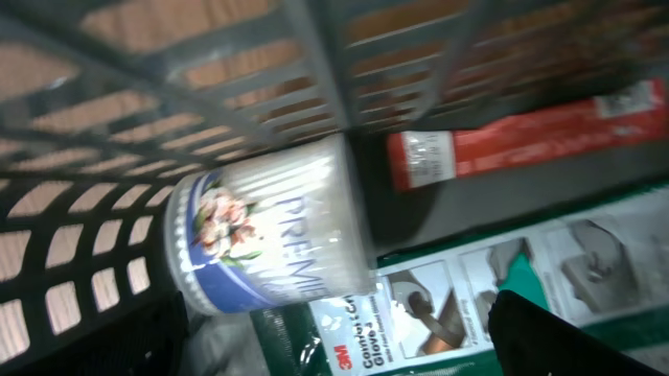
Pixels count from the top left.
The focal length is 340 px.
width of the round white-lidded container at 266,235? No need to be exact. Roughly 85 mm.
